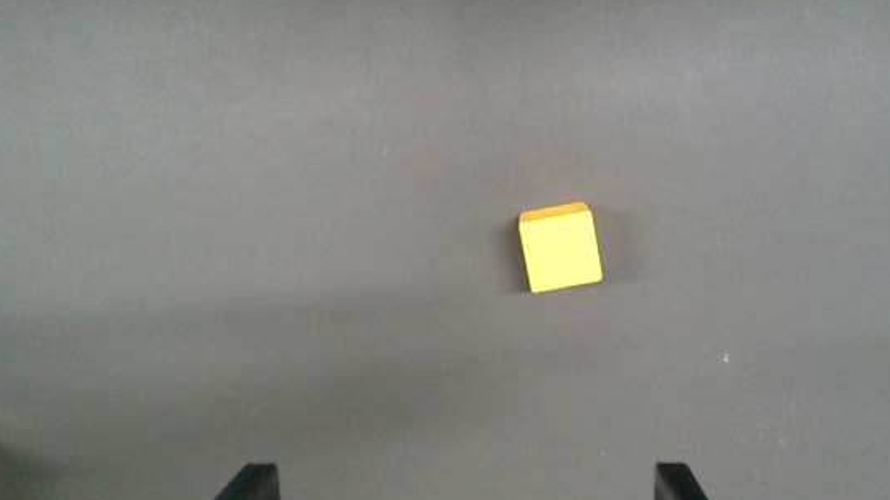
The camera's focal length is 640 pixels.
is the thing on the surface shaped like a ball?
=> no, it's shaped like a cube.
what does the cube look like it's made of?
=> probably painted wood
Tell me how far into the scene the block @ (560, 248) sits, measured from the camera. Use centimeters. Roughly is fine.
=> 44 cm
In this image, is the block @ (560, 248) narrower than 2.8 cm?
=> nope
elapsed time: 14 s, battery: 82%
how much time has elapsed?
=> 14 seconds have elapsed.
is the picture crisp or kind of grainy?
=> it's a bit grainy and soft.
